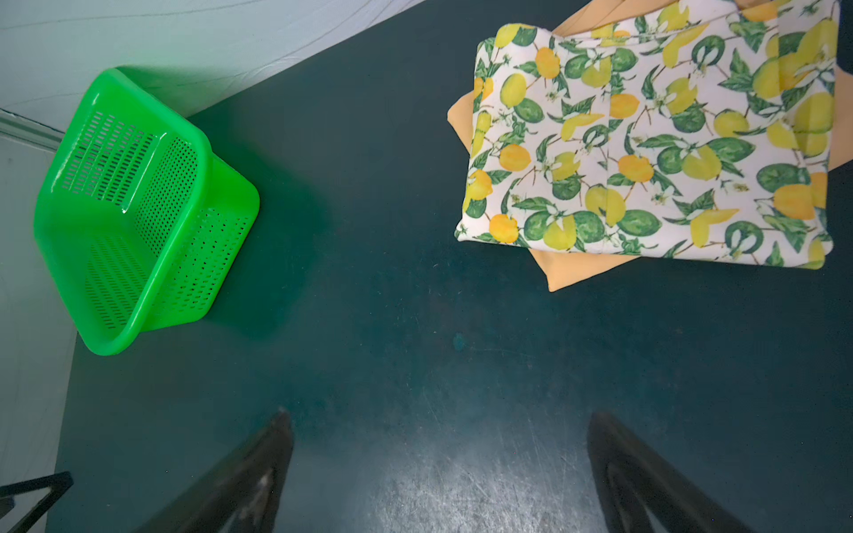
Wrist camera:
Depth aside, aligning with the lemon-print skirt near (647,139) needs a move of 157 millimeters right and 62 millimeters up.
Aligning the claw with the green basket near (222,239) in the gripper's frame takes 266 millimeters left and 62 millimeters down.
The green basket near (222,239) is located 398 millimeters from the end effector's fingertips.
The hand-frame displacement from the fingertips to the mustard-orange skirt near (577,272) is 116 millimeters right, 29 millimeters down and 146 millimeters forward.
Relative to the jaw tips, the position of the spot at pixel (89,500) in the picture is lower.
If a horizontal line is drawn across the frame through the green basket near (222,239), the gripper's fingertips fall below it.
